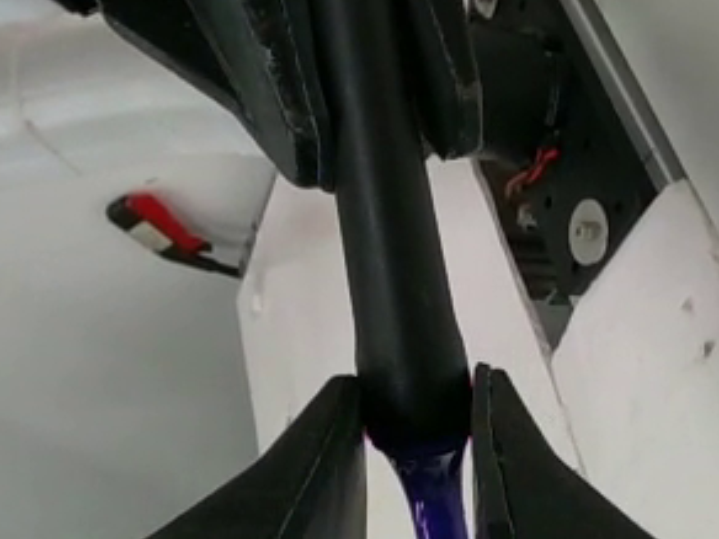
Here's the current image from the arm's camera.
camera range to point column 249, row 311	104.0 centimetres
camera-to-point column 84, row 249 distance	105.8 centimetres
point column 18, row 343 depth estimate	111.0 centimetres
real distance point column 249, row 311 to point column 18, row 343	27.1 centimetres
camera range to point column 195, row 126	42.8 centimetres
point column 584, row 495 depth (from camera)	9.3 centimetres
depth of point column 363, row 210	14.0 centimetres
